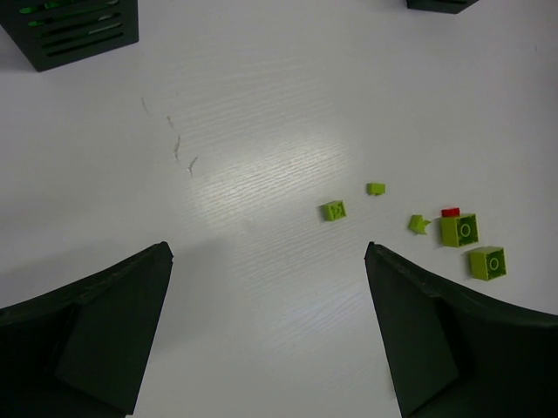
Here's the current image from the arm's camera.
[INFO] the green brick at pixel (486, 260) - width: 4.0 centimeters
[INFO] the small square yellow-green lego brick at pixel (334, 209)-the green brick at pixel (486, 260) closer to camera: The small square yellow-green lego brick
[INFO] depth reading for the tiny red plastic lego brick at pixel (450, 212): 37.3 centimeters
